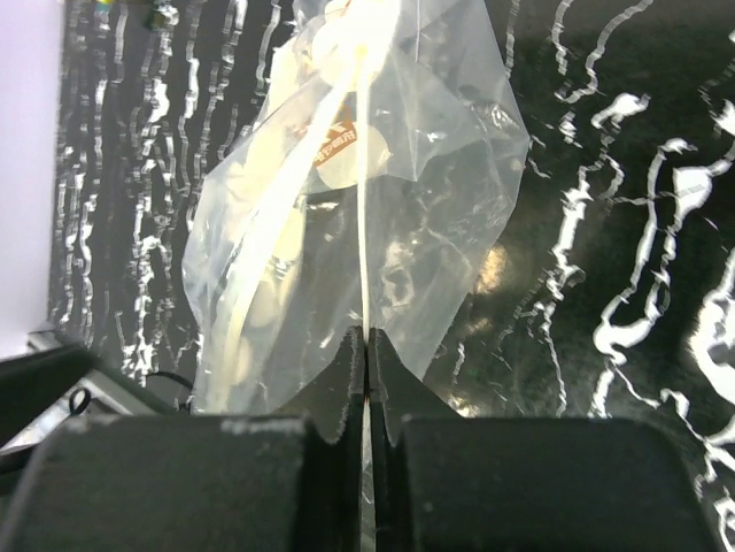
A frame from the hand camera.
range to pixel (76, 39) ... 52.9 centimetres
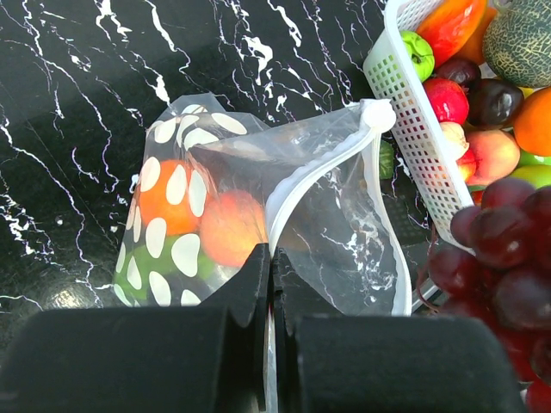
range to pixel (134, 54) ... 34.9 centimetres
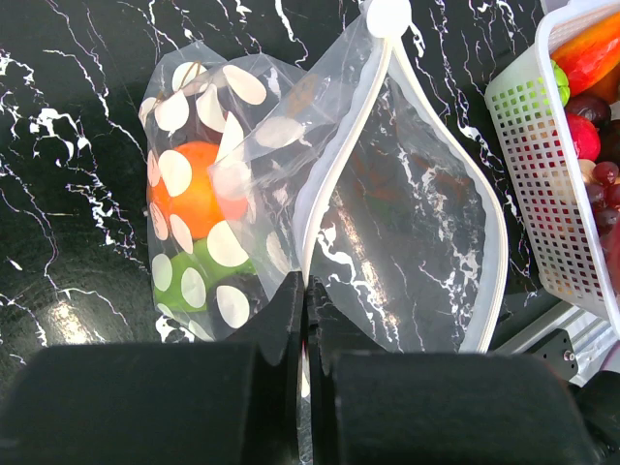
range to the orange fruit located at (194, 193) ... 25.0 centimetres
